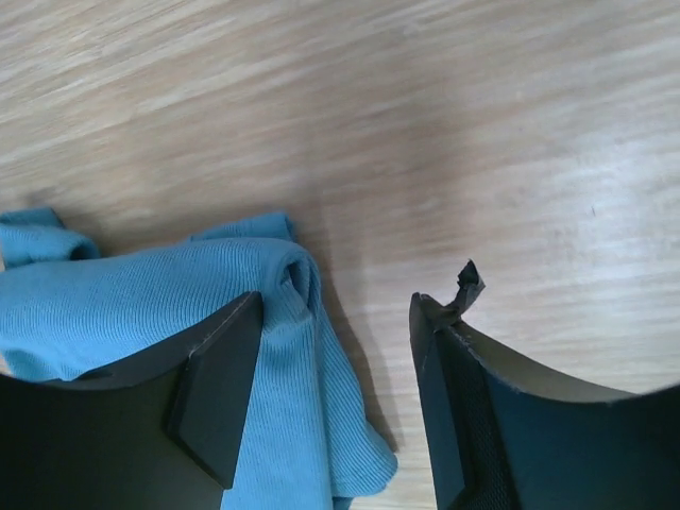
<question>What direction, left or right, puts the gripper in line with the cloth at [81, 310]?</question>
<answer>Left</answer>
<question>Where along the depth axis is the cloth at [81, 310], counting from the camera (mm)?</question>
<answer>165 millimetres</answer>
